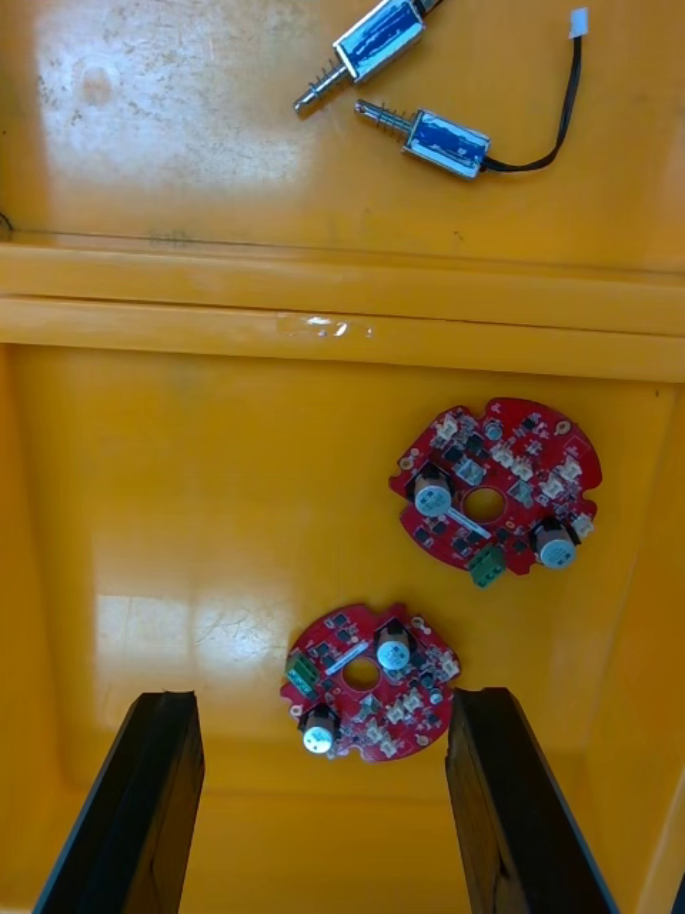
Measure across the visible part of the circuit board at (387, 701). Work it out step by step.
Physical size: about 9.2 cm
Edge pixels: (317, 620), (427, 746)
Size in the image = sqrt((427 - 317)^2 + (746 - 620)^2) = 167 px
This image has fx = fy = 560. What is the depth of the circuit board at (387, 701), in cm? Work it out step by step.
Distance = focal length * physical size / size in the image = 560 * 9.2 / 167 = 30.9 cm
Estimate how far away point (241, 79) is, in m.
0.215
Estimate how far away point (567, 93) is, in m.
0.214
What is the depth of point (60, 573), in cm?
28.6
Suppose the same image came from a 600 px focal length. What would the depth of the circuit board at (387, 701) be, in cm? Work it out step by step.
Distance = focal length * physical size / size in the image = 600 * 9.2 / 167 = 33.1 cm
